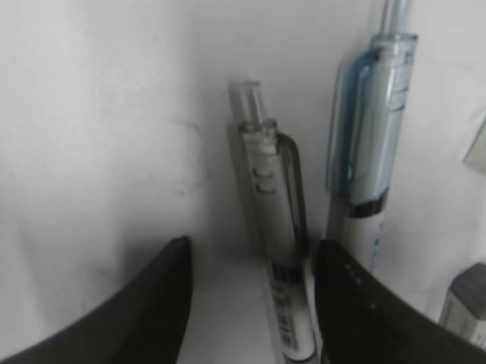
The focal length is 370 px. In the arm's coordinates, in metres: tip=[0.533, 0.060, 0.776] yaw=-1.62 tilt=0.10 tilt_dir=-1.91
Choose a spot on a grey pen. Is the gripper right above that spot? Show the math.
Grey pen: at (278, 205)
Spot straight below the gripper: (249, 264)
Error right in the image ≈ 0.007 m
Error up in the image ≈ 0.025 m
Image right, in the arm's axes = (cos(yaw), sin(yaw)) = (cos(-1.62), sin(-1.62)) = (-0.049, -0.999)
Image up, in the arm's axes = (-sin(yaw), cos(yaw)) = (0.999, -0.049)
Move = error right · image right + error up · image up = 0.007 · (-0.049, -0.999) + 0.025 · (0.999, -0.049) = (0.025, -0.008) m
Goal = tip + move = (0.533, 0.060) + (0.025, -0.008) = (0.558, 0.052) m
Distance to move = √(0.025² + (-0.008)²) = 0.026 m
Lined up (within 0.02 m)? 0.026 ≥ 0.02, so no
